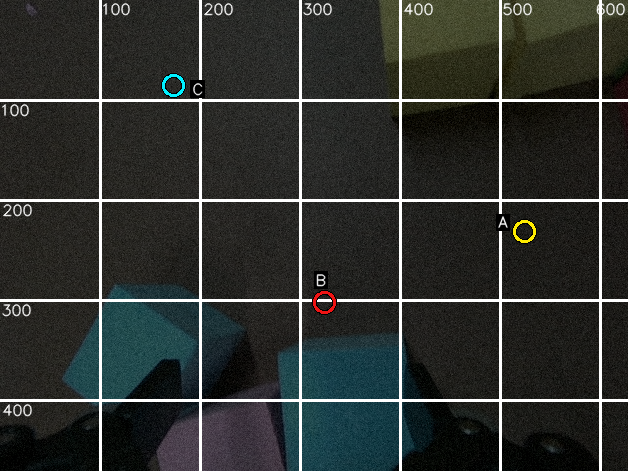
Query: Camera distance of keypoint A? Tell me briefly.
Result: 21.8 cm or so.
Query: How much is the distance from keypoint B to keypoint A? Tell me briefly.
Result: Approximately 12.5 cm.
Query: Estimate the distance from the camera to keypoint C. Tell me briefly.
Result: Estimated at 28.6 cm.
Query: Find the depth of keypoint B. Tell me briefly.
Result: 23.9 cm from the camera.
